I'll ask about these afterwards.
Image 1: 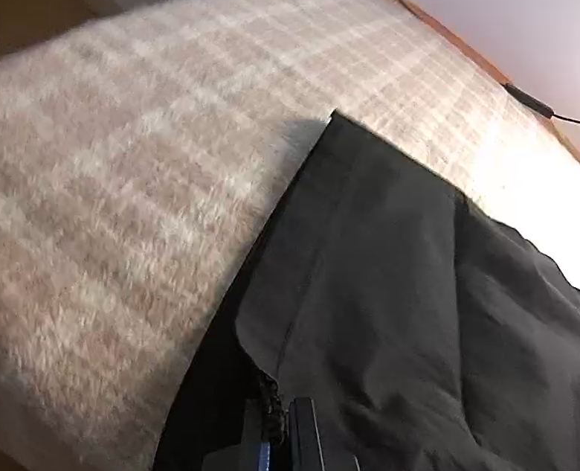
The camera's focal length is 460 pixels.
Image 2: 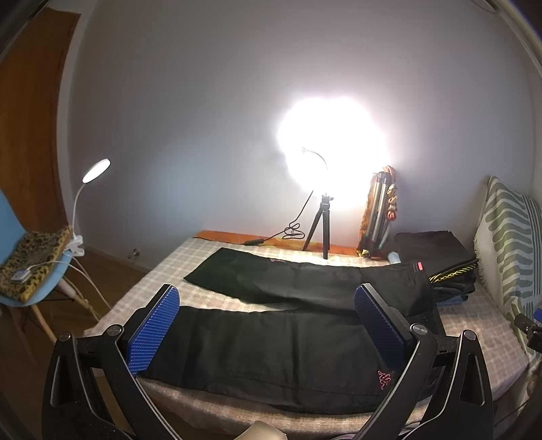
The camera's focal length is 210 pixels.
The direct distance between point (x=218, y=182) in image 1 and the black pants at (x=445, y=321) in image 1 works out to eleven centimetres.
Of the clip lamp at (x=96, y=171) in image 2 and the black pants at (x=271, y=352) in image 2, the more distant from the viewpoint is the clip lamp.
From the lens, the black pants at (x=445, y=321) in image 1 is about eighteen centimetres away.
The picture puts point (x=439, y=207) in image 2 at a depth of fifty-nine centimetres.
